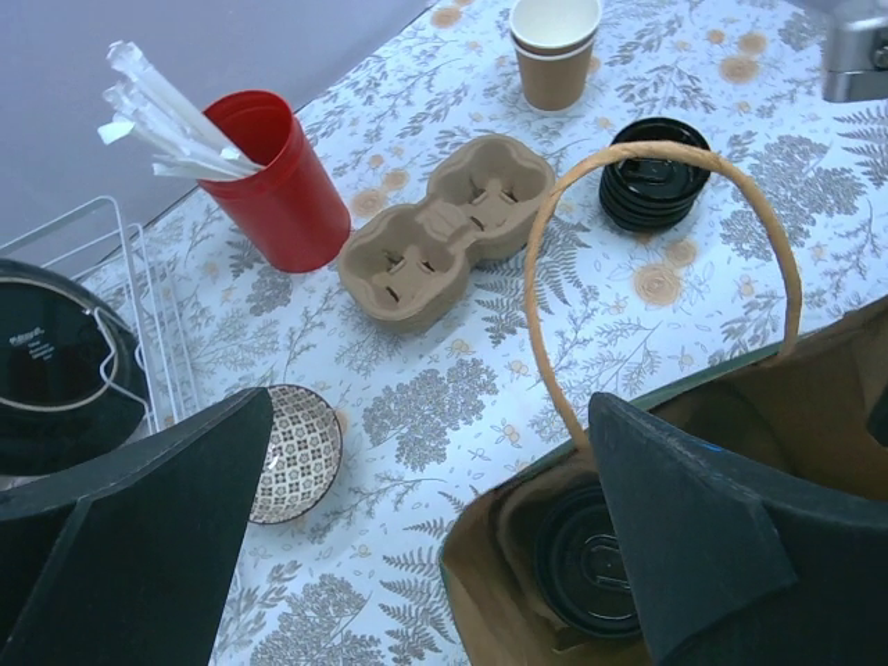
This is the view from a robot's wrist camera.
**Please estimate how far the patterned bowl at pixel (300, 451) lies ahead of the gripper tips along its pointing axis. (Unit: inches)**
6.1

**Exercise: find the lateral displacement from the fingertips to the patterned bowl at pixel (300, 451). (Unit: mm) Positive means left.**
120

